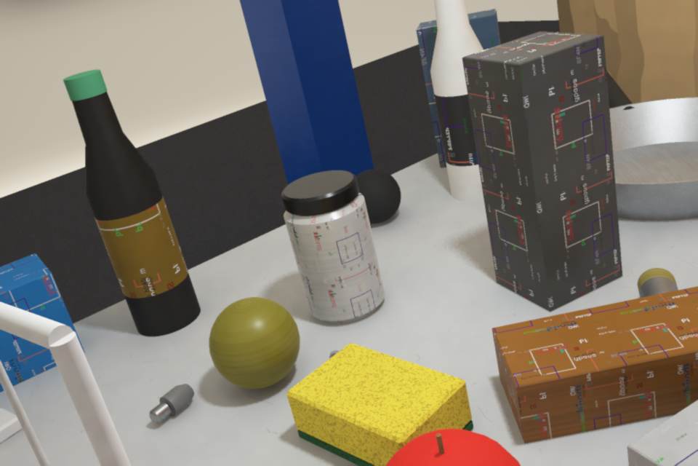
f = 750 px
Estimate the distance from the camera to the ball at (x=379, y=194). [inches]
29.8 inches.

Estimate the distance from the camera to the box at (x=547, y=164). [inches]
20.6 inches.

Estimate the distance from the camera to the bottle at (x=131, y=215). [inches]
24.4 inches.

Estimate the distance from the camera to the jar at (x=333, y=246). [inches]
22.9 inches.

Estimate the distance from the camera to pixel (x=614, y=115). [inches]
32.5 inches.

